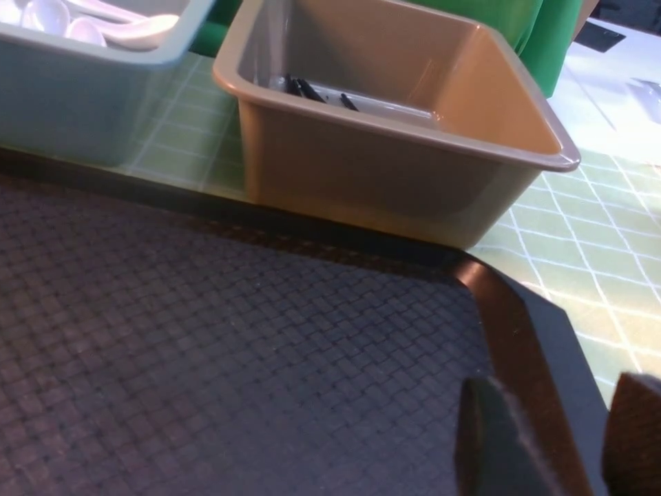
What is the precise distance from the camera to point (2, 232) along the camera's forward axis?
0.354 metres

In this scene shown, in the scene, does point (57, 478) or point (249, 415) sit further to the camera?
point (249, 415)

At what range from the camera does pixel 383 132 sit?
36.1 cm

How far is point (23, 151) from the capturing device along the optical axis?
426 mm

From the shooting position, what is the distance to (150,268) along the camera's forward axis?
356 mm

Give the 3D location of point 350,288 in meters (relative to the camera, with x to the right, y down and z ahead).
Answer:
(0.012, 0.025, 0.379)

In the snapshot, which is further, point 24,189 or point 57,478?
point 24,189

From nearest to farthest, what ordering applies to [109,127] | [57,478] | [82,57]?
1. [57,478]
2. [82,57]
3. [109,127]

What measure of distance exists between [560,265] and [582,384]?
0.177 m

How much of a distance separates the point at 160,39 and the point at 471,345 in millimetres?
403

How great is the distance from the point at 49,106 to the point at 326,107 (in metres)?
0.175

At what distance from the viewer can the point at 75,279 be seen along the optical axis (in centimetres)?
33.5

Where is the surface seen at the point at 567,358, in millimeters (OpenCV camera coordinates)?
(118, 55, 312)

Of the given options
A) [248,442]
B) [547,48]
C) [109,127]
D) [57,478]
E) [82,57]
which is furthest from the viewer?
[547,48]

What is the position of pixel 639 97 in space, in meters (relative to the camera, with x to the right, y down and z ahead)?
(0.430, -0.209, 0.876)

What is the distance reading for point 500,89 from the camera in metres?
0.519

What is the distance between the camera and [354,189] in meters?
0.410

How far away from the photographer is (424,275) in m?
0.408

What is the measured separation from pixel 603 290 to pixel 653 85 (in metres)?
0.646

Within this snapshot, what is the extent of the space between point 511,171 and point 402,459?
19.0cm

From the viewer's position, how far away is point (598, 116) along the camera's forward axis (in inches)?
30.55

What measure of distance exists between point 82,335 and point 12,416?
5.4 cm

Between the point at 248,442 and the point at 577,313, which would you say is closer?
the point at 248,442
